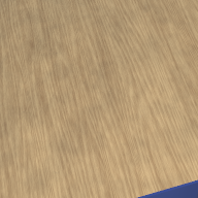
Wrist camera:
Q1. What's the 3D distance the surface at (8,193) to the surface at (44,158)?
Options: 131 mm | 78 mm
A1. 78 mm

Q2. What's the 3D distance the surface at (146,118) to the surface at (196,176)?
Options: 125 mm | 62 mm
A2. 125 mm

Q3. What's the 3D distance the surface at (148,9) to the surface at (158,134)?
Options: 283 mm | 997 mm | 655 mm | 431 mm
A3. 283 mm

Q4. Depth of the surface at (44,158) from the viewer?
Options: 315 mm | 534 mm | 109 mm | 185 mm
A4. 534 mm

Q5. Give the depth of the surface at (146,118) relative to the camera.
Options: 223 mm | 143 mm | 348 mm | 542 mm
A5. 542 mm

